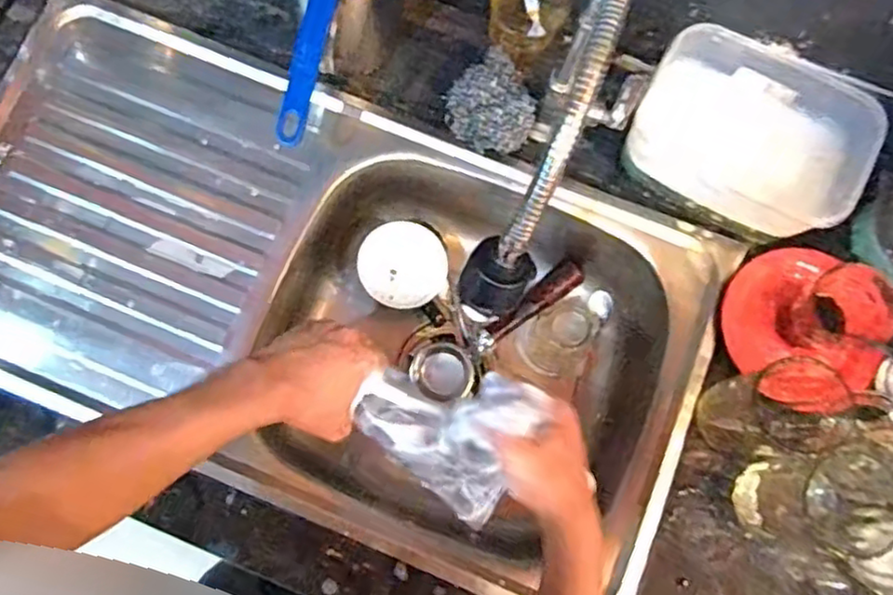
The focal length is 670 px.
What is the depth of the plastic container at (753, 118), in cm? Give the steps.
Edge pixels: (643, 95), (865, 189)
Physical span ≈ 22.2 cm
Span in pixels = √((865 - 643)² + (189 - 95)²) = 241 px
Depth = focal length × physical span / span in pixels = 670 × 22.2 / 241 = 61.7 cm
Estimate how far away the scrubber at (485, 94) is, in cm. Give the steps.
Edge pixels: (455, 139), (522, 74)
Physical span ≈ 9.0 cm
Span in pixels = √((522 - 455)² + (139 - 74)²) = 93 px
Depth = focal length × physical span / span in pixels = 670 × 9.0 / 93 = 64.8 cm
